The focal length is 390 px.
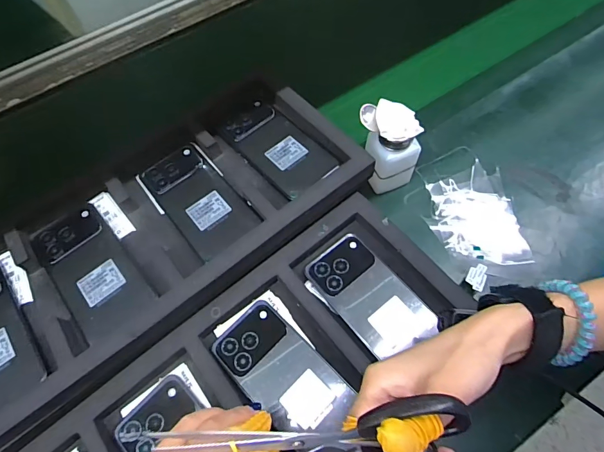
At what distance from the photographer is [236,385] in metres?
0.376

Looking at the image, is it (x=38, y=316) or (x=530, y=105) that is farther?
(x=530, y=105)

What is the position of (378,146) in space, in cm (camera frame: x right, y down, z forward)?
(9.1, -9.4, 45.7)

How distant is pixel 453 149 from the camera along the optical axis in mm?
536

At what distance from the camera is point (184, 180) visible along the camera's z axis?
450mm

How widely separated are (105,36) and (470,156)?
2.197ft

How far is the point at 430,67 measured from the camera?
2.041 feet

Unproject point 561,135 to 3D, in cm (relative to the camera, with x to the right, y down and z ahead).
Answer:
(38.5, -13.5, 57.1)

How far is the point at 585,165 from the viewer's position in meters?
0.544

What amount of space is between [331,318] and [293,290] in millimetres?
49

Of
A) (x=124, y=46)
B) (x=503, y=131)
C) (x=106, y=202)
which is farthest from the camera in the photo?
(x=124, y=46)

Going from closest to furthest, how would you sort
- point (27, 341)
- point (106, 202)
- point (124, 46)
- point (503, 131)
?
point (27, 341), point (106, 202), point (503, 131), point (124, 46)

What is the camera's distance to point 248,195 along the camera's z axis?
43.0 centimetres

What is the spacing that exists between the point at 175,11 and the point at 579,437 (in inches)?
56.23

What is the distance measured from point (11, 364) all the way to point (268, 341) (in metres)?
0.239

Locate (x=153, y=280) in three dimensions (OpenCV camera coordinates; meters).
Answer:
(-0.150, 0.056, 0.390)

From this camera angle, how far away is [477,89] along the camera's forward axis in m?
0.596

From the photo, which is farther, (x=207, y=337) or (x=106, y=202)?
(x=106, y=202)

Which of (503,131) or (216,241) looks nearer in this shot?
(216,241)

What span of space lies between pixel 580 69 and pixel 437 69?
0.222m

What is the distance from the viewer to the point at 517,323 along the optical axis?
25.0 centimetres

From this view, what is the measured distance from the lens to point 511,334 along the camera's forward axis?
246mm

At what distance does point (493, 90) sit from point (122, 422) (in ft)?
2.132
